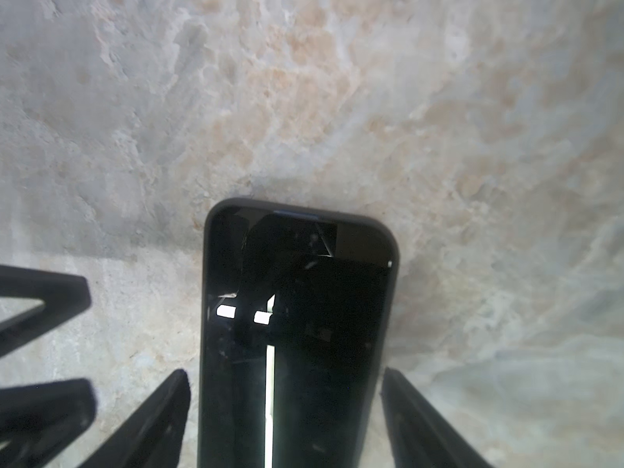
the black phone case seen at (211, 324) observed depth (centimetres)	11.8
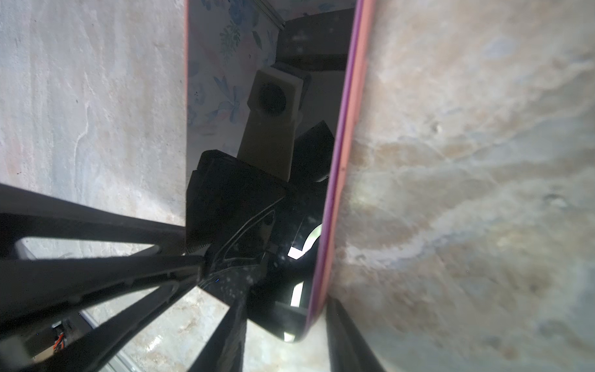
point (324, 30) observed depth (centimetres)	7.3
